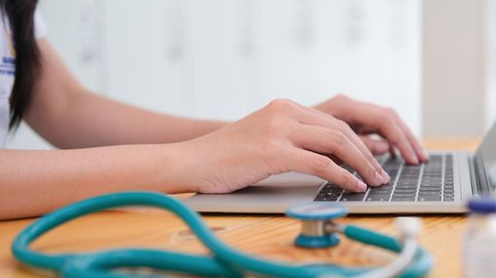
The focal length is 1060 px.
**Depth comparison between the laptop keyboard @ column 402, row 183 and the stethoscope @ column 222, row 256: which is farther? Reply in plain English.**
The more distant is the laptop keyboard.

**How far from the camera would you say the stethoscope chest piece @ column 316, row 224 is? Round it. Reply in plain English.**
Around 0.78 m.

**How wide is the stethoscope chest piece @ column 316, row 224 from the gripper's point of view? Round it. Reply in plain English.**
roughly 0.04 m

